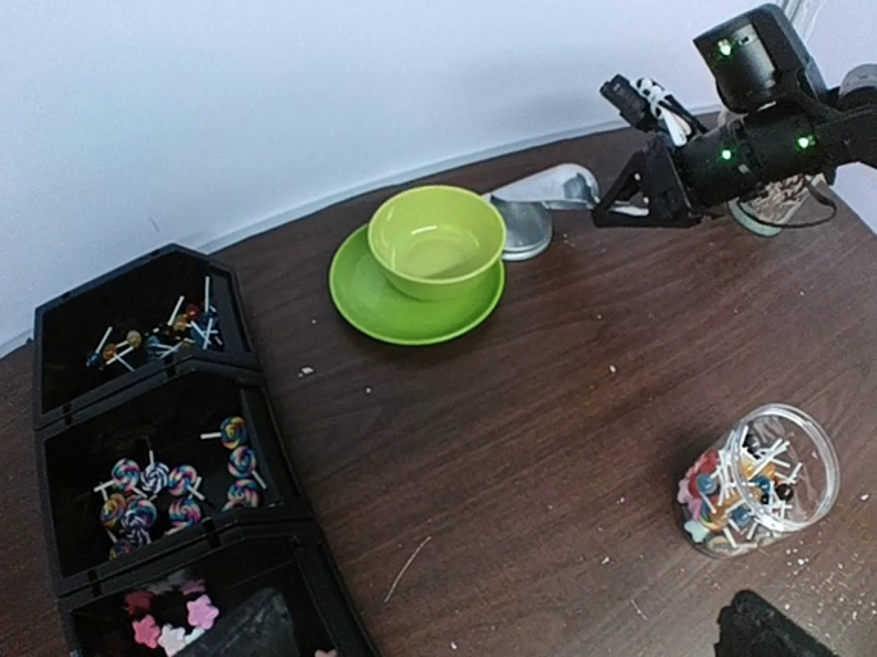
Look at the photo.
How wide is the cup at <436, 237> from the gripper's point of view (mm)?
115
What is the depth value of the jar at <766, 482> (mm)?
325
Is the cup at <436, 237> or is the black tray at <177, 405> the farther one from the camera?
cup
